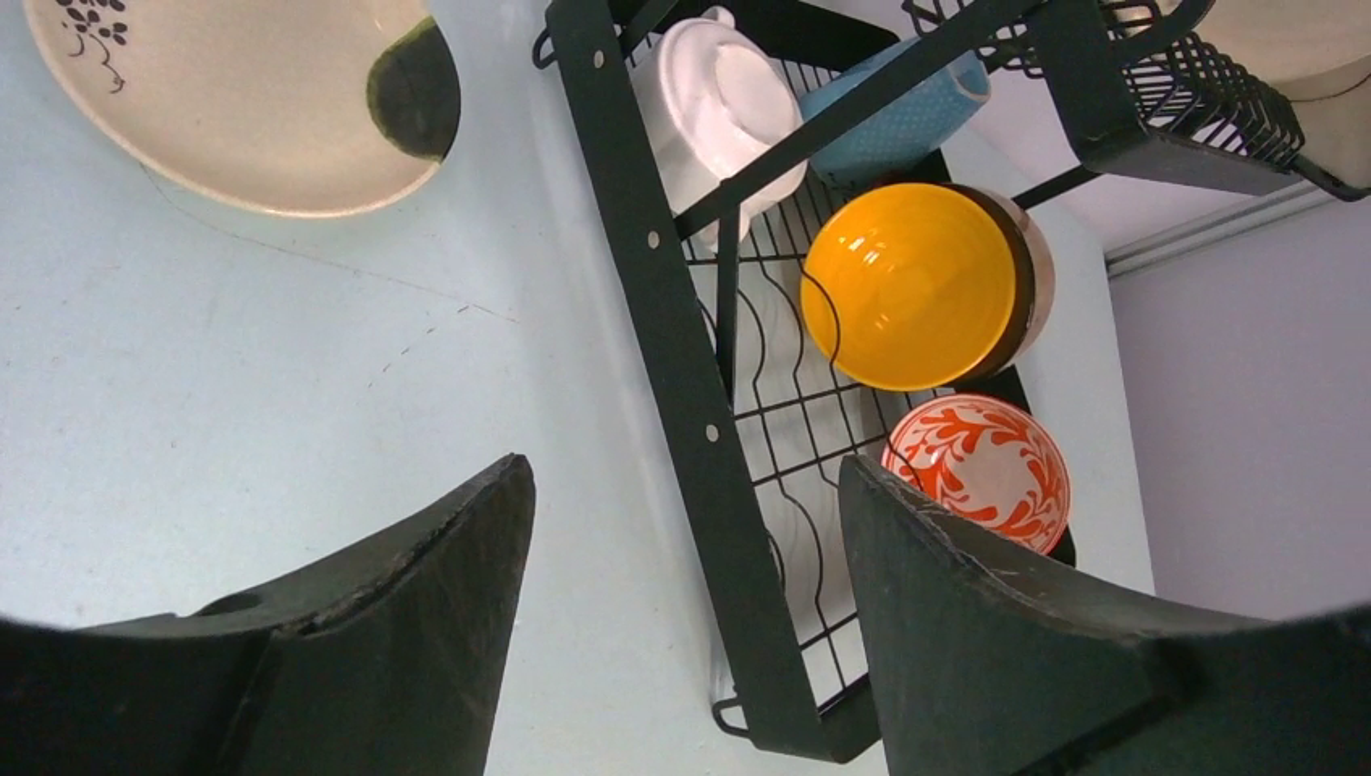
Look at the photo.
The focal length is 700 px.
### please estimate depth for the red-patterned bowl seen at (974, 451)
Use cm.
45.8 centimetres

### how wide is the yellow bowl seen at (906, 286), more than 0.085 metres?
yep

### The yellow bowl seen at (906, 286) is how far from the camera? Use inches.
17.2 inches

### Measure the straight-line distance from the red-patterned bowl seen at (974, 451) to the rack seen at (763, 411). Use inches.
6.5 inches

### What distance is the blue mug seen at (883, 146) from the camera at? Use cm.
44.3 centimetres

